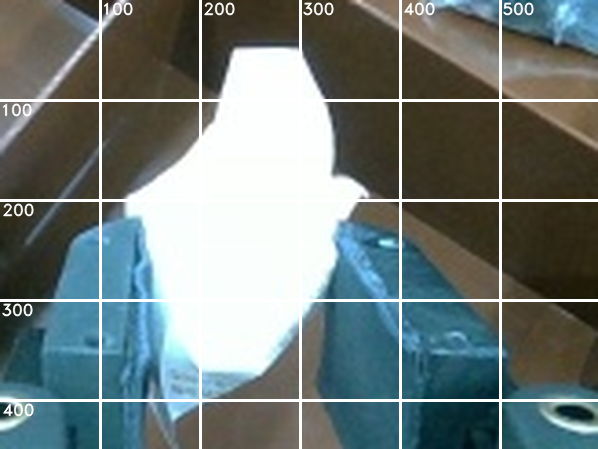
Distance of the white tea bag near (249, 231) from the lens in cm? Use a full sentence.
The estimated depth of the white tea bag near (249, 231) from the camera is 10.0 centimetres.
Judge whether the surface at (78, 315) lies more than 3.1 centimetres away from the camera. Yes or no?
Yes
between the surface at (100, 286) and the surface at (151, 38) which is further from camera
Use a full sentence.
In this photo, of the surface at (100, 286) and the surface at (151, 38), the more distant one is the surface at (151, 38).
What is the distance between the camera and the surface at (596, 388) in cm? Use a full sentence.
Looking through the camera, the surface at (596, 388) is about 17.6 centimetres away.
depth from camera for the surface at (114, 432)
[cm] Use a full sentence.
In this image, the depth of the surface at (114, 432) is roughly 7.1 centimetres.
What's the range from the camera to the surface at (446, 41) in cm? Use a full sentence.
In camera coordinates, the surface at (446, 41) has a depth of 21.1 centimetres.
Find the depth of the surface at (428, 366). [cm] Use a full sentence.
The surface at (428, 366) sits 7.5 centimetres from the camera.
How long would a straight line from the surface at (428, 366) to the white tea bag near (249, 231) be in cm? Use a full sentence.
The direct distance between the surface at (428, 366) and the white tea bag near (249, 231) works out to 3.3 centimetres.
